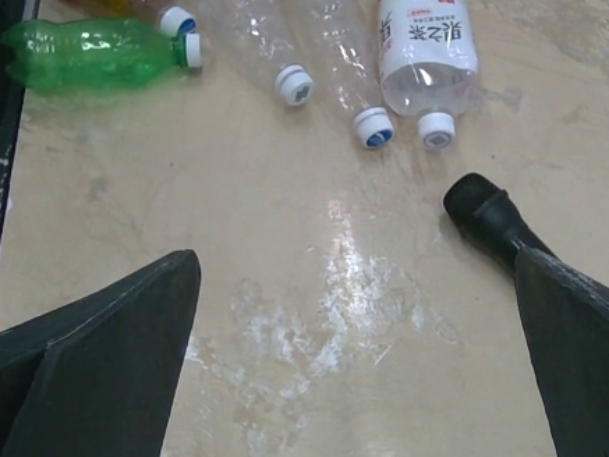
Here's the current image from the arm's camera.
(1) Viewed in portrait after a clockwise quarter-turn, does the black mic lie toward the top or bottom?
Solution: bottom
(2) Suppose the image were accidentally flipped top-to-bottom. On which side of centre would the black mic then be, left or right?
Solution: right
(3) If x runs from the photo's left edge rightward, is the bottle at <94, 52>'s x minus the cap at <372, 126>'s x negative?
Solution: yes
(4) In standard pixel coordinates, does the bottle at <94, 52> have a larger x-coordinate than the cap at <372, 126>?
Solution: no
